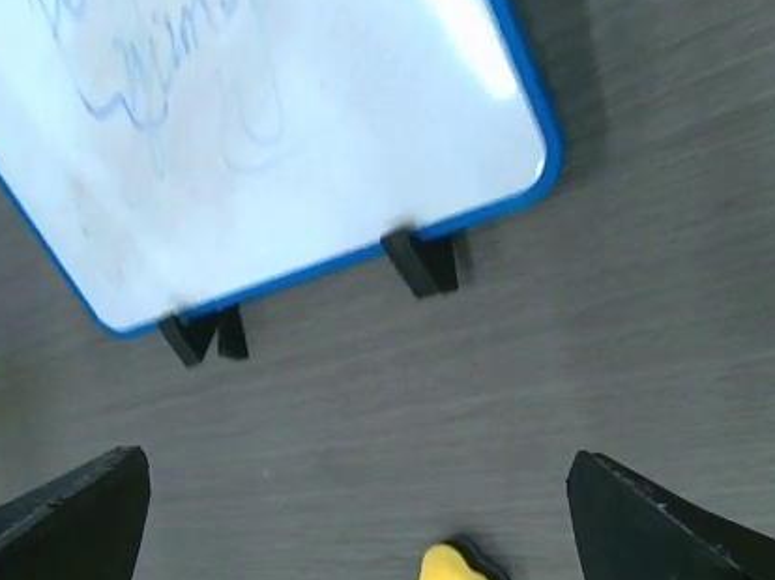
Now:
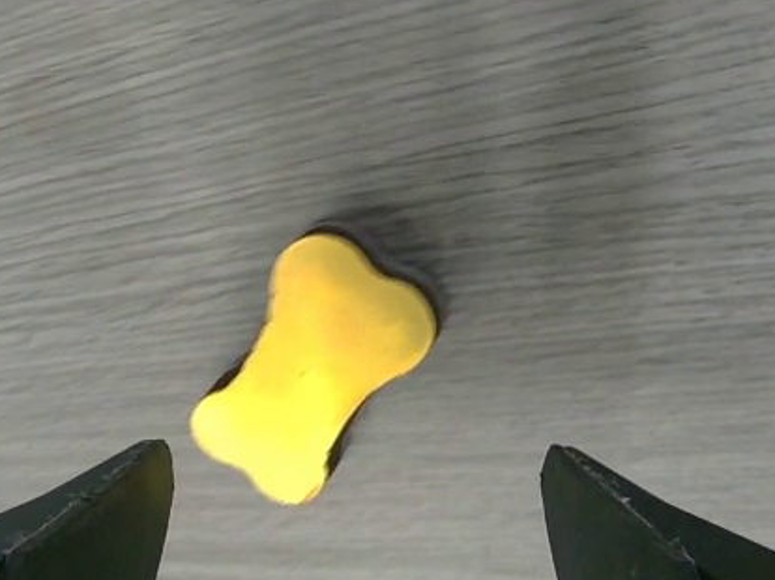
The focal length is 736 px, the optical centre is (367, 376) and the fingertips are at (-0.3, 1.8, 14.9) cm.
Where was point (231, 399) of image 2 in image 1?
out of view
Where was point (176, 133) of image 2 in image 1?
[390, 483]
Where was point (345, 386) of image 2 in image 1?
out of view
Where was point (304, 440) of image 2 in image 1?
out of view
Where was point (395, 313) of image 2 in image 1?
out of view
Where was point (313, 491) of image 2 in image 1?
out of view
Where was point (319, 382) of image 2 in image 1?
out of view
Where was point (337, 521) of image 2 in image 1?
out of view
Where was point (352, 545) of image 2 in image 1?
out of view
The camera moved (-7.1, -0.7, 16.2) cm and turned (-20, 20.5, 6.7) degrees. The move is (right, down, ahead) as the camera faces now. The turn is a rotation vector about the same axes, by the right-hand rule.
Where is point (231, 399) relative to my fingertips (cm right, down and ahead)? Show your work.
Same point in image 1: out of view, so can't triangulate
Depth: about 18.4 cm
Right of the camera = (x - centre x) * depth / focal length = (231 - 367) * 18.4 / 736 = -3.4 cm
Down from the camera = (y - centre y) * depth / focal length = (399 - 376) * 18.4 / 736 = 0.6 cm
Offset = (right, down, depth) - fingertips = (-3.4, 0.6, 18.4) - (-0.3, 1.8, 14.9) = (-3.1, -1.2, 3.5) cm
Is that point where the fingertips would close? no
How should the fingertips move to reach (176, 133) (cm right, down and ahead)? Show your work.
Same point in image 1: (390, 483)
Lens distortion: small
With the camera's turn undone = (390, 483) rotated by (20, -20.5, -6.7) degrees = (112, 233)
Shift in y = 233 - 133 = 100 px
Pixels from centre = 233 - 376 = -143 px
Depth = (focal length * move down - pixels from centre * move ahead) / shift = (736 * (-0.7) - (-143) * 16.2) / 100 = (-515.2 - (-2316.6)) / 100 = 1801.4 / 100 = 18.0 cm
Right of the camera = (x - centre x) * depth / focal length = (176 - 367) * 18.0 / 736 = -4.7 cm
Down from the camera = (y - centre y) * depth / focal length = (133 - 376) * 18.0 / 736 = -5.9 cm
Offset = (right, down, depth) - fingertips = (-4.7, -5.9, 18.0) - (-0.3, 1.8, 14.9) = (-4.4, -7.7, 3.1) cm
Is that point where the fingertips would close? no
